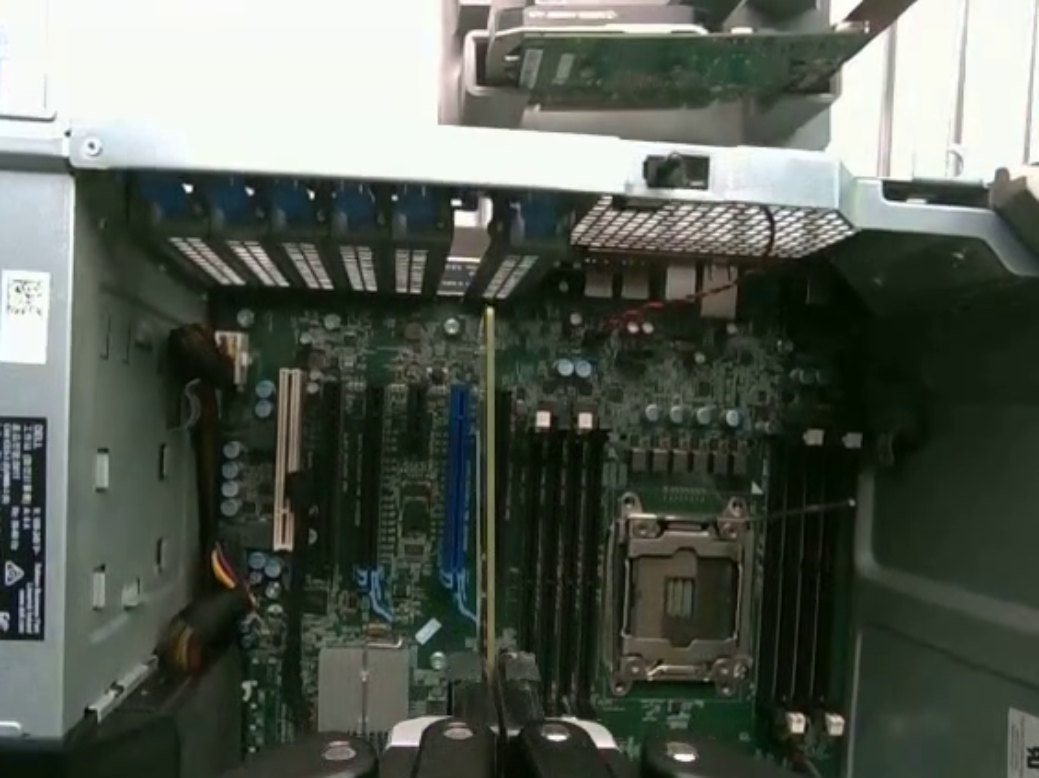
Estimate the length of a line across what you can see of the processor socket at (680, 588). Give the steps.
Physical size ≈ 8.4 cm
Endpoints: (680, 515), (680, 681)
Apparent size = 681 - 515 = 166 px
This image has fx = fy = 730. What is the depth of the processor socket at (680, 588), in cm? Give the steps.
Distance = focal length × physical size / apparent size = 730 × 8.4 / 166 = 36.9 cm
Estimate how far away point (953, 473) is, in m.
0.314
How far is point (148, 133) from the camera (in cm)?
20.0
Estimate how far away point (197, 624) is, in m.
0.286
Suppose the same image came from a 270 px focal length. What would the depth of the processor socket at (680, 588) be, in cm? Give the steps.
Distance = focal length × physical size / apparent size = 270 × 8.4 / 166 = 13.7 cm
